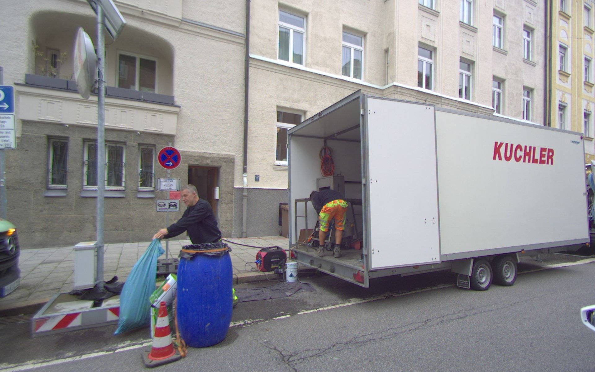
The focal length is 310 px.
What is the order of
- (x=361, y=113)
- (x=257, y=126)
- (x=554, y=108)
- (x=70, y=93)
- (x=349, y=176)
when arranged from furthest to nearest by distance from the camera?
(x=554, y=108) → (x=257, y=126) → (x=70, y=93) → (x=349, y=176) → (x=361, y=113)

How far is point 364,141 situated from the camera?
4054 mm

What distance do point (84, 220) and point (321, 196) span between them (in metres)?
6.86

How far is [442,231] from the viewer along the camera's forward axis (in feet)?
15.4

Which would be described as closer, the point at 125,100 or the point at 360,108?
the point at 360,108

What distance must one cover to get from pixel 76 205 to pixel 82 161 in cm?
117

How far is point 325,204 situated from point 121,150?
22.5 ft

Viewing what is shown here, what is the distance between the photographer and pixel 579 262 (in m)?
7.36

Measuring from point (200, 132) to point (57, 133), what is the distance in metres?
3.60

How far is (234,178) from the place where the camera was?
10114 mm

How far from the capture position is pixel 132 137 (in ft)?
28.5

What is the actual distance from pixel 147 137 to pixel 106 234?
2808 mm

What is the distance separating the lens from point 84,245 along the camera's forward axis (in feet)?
25.9

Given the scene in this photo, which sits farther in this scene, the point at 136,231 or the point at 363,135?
the point at 136,231

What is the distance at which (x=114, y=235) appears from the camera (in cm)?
844

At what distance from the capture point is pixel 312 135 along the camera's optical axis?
662cm

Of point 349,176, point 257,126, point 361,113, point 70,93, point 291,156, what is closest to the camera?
point 361,113

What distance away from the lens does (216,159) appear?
32.0ft

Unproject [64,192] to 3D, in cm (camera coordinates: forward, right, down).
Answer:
(789, -608, 10)

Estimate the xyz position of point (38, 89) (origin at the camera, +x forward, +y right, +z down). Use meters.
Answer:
(7.62, -6.51, -2.37)

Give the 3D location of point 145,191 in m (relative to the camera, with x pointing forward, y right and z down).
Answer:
(8.86, -4.49, 0.09)

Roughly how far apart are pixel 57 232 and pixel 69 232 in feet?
0.88

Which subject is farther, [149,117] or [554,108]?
[554,108]
